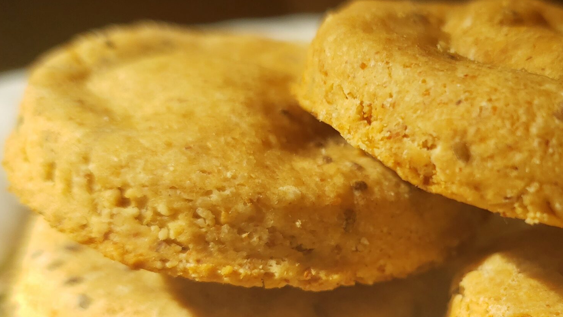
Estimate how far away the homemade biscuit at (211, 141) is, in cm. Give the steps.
Edges: (3, 153), (475, 210)
Actual size ≈ 7.2 cm
Size in the image = √((475 − 3)² + (210 − 153)²) = 475 px
Focal length ≈ 740 px
Depth = focal length × actual size / size in the image = 740 × 7.2 / 475 = 11.2 cm
